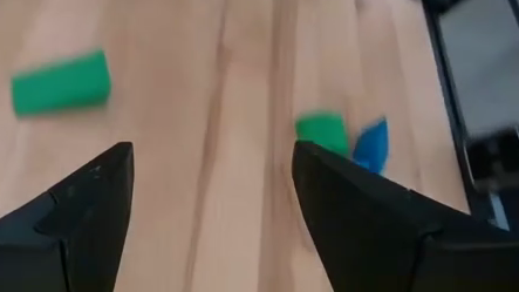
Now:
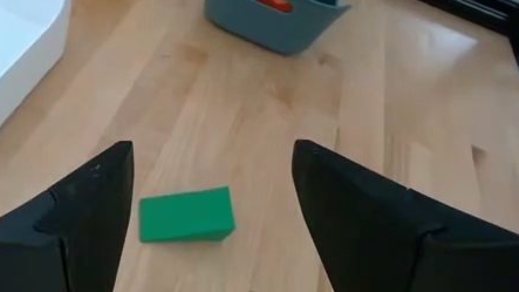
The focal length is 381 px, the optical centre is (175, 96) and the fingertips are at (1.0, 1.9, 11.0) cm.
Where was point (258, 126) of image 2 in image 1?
out of view
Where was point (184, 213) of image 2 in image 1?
[59, 81]
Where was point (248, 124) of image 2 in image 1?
out of view
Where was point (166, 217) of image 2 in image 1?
[42, 90]
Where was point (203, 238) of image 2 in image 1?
[84, 103]
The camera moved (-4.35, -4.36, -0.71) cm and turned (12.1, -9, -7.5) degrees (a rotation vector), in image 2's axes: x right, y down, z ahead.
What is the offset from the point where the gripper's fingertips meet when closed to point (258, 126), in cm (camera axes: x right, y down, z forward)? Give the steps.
In image 1: out of view, so can't triangulate
Depth by eye ≈ 33.7 cm
Right of the camera = (x − centre x) × depth ÷ focal length = (258 − 175) × 33.7 ÷ 381 = 7.3 cm
Down from the camera = (y − centre y) × depth ÷ focal length = (126 − 96) × 33.7 ÷ 381 = 2.7 cm
Offset = (right, down, depth) − fingertips = (7.3, 2.7, 33.7) − (1.0, 1.9, 11.0) = (6.3, 0.8, 22.7) cm
Between the fingers? no
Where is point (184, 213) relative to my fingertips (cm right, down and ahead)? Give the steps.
In image 1: (59, 81)
Lens distortion: small
Corrected for the turn = (59, 81) rotated by (-12.1, 9, 7.5) degrees = (119, 150)
Disparity in x = 119 − 184 = -65 px
Pixels from centre = 119 − 175 = -56 px
Depth = (focal length × move right − pixels from centre × move ahead) ÷ disparity = (381 × (-4.35) − (-56) × (-0.71)) ÷ (-65) = (-1657.35 − 39.76) ÷ (-65) = -1697.11 ÷ (-65) = 26.1 cm
Right of the camera = (x − centre x) × depth ÷ focal length = (184 − 175) × 26.1 ÷ 381 = 0.6 cm
Down from the camera = (y − centre y) × depth ÷ focal length = (213 − 96) × 26.1 ÷ 381 = 8.0 cm
Offset = (right, down, depth) − fingertips = (0.6, 8.0, 26.1) − (1.0, 1.9, 11.0) = (-0.4, 6.1, 15.1) cm
Between the fingers? no
